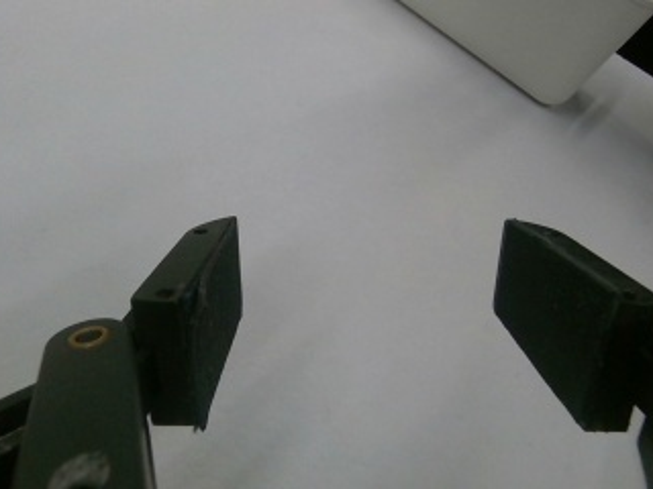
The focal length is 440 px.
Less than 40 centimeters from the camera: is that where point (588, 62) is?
Yes
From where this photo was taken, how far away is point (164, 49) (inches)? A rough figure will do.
Roughly 10 inches
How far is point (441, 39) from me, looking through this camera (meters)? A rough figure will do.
Roughly 0.37 meters
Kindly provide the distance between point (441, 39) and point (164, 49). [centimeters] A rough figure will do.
Roughly 23 centimeters
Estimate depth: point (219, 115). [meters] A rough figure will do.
Roughly 0.24 meters
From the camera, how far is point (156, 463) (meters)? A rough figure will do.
Roughly 0.14 meters
